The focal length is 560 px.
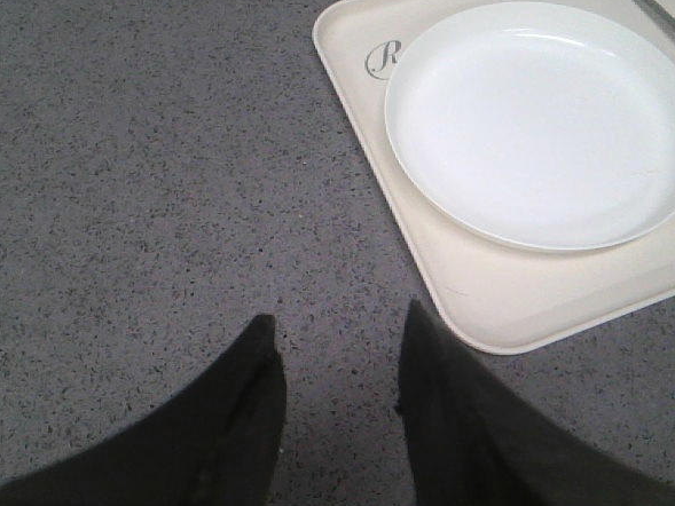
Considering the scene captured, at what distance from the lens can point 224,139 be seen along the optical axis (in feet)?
1.15

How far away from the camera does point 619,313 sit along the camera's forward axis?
11.29 inches

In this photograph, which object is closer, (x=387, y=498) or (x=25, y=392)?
(x=387, y=498)

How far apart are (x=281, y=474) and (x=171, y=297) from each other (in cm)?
10.8

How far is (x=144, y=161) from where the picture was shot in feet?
1.13

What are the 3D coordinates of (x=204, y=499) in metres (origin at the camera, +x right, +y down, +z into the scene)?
(-0.016, 0.029, 0.068)

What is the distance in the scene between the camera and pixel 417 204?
0.32 meters

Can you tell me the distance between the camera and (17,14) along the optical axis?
410 mm

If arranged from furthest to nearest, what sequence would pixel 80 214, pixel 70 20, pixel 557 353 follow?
1. pixel 70 20
2. pixel 80 214
3. pixel 557 353

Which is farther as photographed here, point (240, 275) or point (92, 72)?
point (92, 72)

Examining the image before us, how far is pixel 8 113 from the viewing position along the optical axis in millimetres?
366

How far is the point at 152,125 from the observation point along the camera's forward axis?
1.175ft

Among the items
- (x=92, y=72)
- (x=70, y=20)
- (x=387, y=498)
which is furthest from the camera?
(x=70, y=20)

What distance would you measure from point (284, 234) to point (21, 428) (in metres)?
0.16

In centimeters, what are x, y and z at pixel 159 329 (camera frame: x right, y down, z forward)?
(-9.2, 3.9, 29.7)

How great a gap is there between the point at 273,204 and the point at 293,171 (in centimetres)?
2.6

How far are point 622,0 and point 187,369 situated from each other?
380 mm

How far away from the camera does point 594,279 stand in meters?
0.30

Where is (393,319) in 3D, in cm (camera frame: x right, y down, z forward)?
(2.9, 3.5, 29.4)

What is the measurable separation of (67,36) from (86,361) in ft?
0.80

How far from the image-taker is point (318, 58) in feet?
1.24

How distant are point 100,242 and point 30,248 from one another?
0.04 m

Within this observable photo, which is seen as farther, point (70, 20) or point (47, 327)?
point (70, 20)
